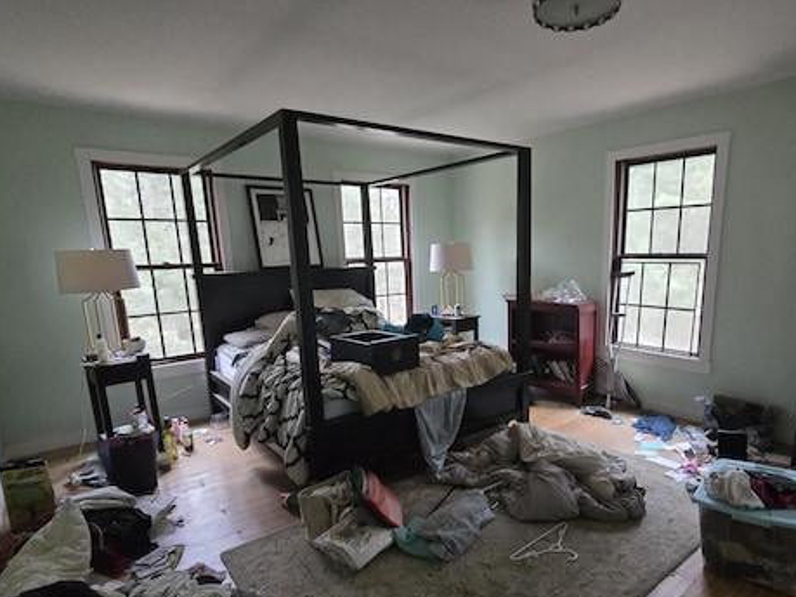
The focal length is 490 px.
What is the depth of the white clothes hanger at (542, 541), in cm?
232.6
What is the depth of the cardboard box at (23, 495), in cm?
254.9
